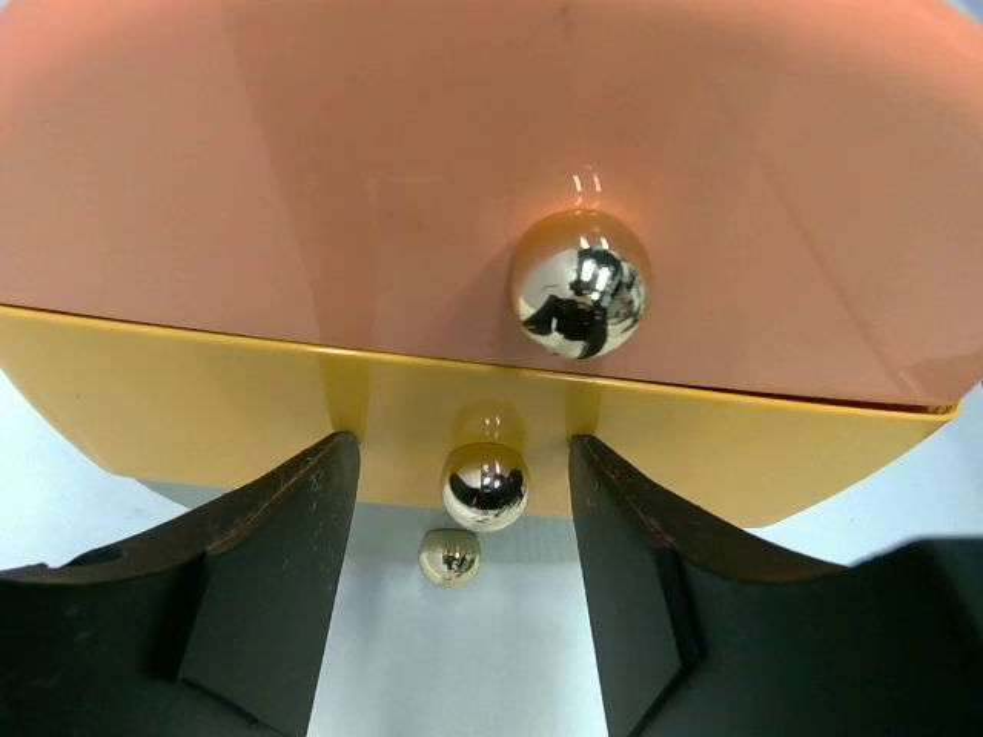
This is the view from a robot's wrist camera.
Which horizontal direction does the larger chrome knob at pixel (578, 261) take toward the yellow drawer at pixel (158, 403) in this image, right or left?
Left
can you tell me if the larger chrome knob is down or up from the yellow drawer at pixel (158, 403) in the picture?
Up
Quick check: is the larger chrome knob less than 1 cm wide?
No
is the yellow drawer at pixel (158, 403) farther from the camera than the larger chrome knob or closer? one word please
Farther
